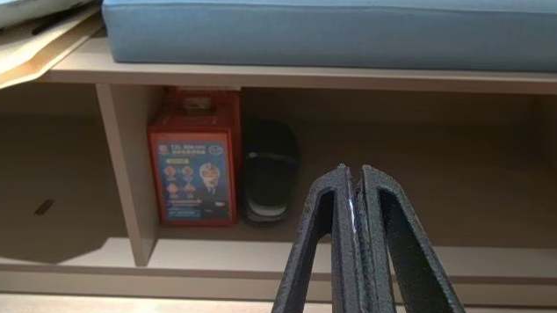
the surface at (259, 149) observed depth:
43.1 inches
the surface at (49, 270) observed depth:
37.6 inches
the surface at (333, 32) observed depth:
29.1 inches
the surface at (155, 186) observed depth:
38.8 inches
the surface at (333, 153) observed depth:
47.7 inches
